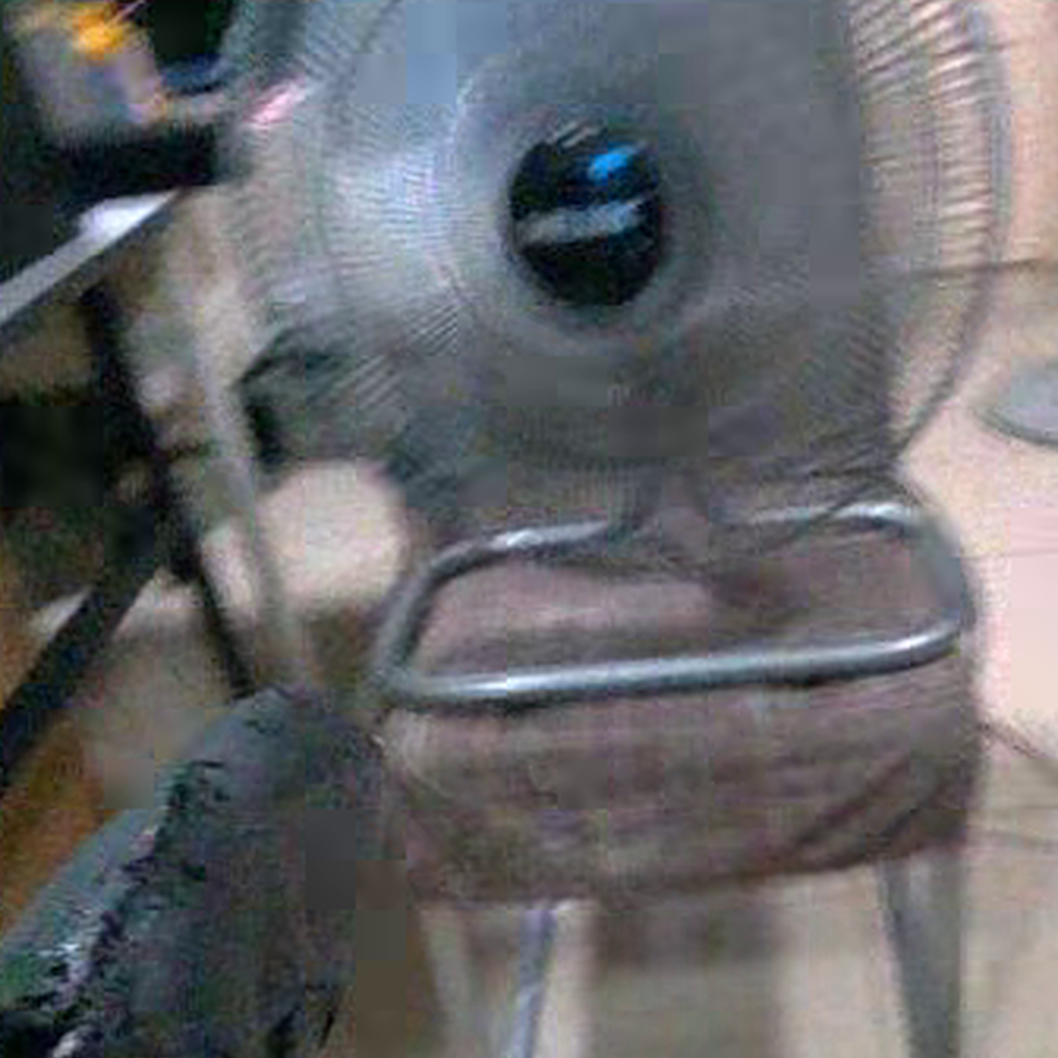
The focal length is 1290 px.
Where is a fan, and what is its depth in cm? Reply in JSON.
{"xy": [621, 187], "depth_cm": 66.4}
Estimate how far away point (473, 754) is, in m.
0.78
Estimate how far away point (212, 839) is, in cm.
7.4
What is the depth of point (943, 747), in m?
0.77
